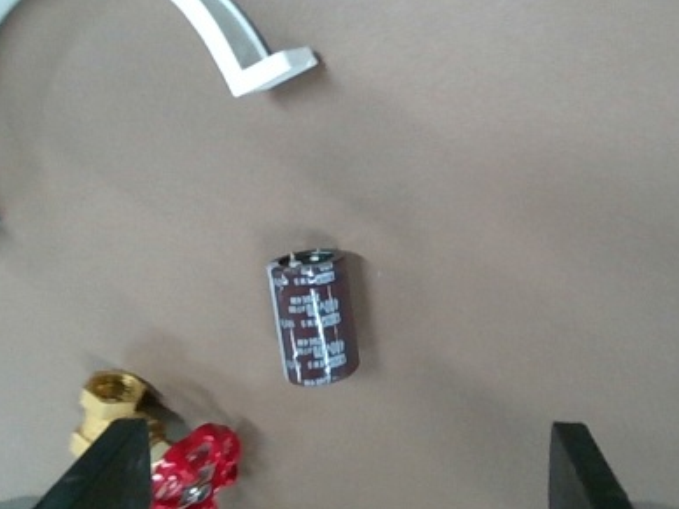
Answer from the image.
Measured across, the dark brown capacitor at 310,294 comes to 2.9 cm.
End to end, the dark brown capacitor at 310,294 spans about 5.0 cm.
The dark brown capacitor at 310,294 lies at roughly 25.1 cm from the camera.
